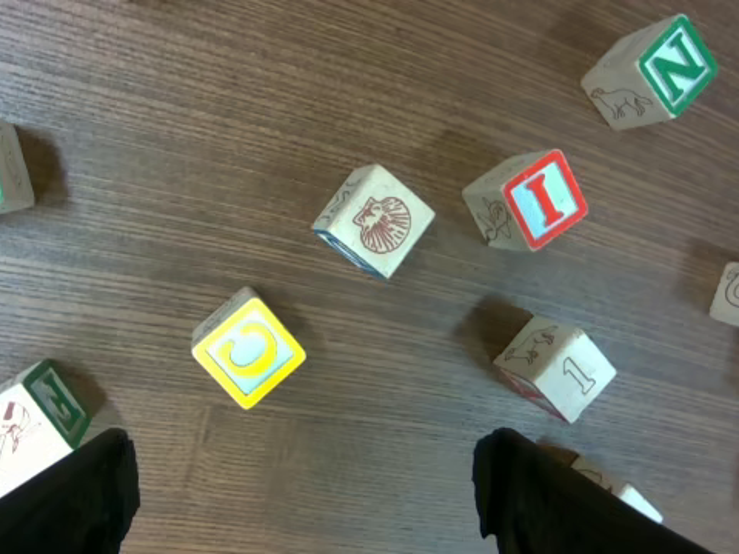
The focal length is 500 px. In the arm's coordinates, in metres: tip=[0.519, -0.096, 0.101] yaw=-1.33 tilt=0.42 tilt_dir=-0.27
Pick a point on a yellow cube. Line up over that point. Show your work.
Yellow cube: at (247, 351)
Where the gripper would land: (262, 355)
Gap right in the picture ~ -0.006 m
Gap up in the picture ~ 0.001 m
Picture right, in the arm's axes = (cos(yaw), sin(yaw)) = (cos(-1.33), sin(-1.33)) = (0.238, -0.971)
Picture up, in the arm's axes = (-sin(yaw), cos(yaw)) = (0.971, 0.238)
Move = gap right * picture right + gap up * picture up = -0.006 * (0.238, -0.971) + 0.001 * (0.971, 0.238) = (0.000, 0.006) m
New position = tip + move = (0.519, -0.096) + (0.000, 0.006) = (0.519, -0.090) m
Distance to move = sqrt(0.000**2 + 0.006**2) = 0.006 m
Lined up to begin with (within 0.02 m)? 0.006 < 0.02, so yes
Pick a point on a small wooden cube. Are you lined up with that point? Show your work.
Small wooden cube: at (524, 199)
Where the gripper would land: (262, 355)
Gap right in the picture ~ 0.098 m
Gap up in the picture ~ 0.056 m
Picture right, in the arm's axes = (cos(yaw), sin(yaw)) = (cos(-1.33), sin(-1.33)) = (0.238, -0.971)
Picture up, in the arm's axes = (-sin(yaw), cos(yaw)) = (0.971, 0.238)
Move = gap right * picture right + gap up * picture up = 0.098 * (0.238, -0.971) + 0.056 * (0.971, 0.238) = (0.078, -0.082) m
New position = tip + move = (0.519, -0.096) + (0.078, -0.082) = (0.597, -0.178) m
Distance to move = sqrt(0.078**2 + (-0.082)**2) = 0.113 m
Lined up (within 0.02 m)? 0.113 >= 0.02, so no
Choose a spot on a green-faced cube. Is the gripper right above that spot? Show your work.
Green-faced cube: at (655, 71)
Where the gripper would land: (262, 355)
Gap right in the picture ~ 0.153 m
Gap up in the picture ~ 0.107 m
Picture right, in the arm's axes = (cos(yaw), sin(yaw)) = (cos(-1.33), sin(-1.33)) = (0.238, -0.971)
Picture up, in the arm's axes = (-sin(yaw), cos(yaw)) = (0.971, 0.238)
Move = gap right * picture right + gap up * picture up = 0.153 * (0.238, -0.971) + 0.107 * (0.971, 0.238) = (0.140, -0.123) m
New position = tip + move = (0.519, -0.096) + (0.140, -0.123) = (0.659, -0.219) m
Distance to move = sqrt(0.140**2 + (-0.123)**2) = 0.186 m
Lined up (within 0.02 m)? 0.186 >= 0.02, so no
